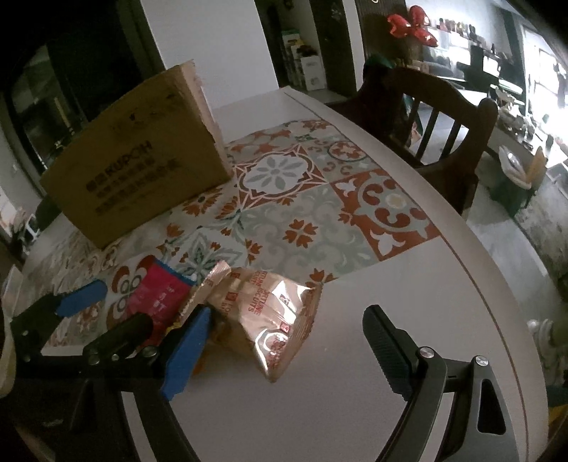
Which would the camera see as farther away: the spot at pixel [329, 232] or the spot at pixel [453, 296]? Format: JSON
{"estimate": "spot at pixel [329, 232]"}
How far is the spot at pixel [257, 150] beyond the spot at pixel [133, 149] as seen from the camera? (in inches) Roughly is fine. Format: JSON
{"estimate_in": 4}
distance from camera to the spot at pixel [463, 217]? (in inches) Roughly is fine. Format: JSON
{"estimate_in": 11}
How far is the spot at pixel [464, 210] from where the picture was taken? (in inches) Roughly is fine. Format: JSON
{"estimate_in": 11}
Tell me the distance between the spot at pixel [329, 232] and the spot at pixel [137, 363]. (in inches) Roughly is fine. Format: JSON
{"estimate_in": 6}
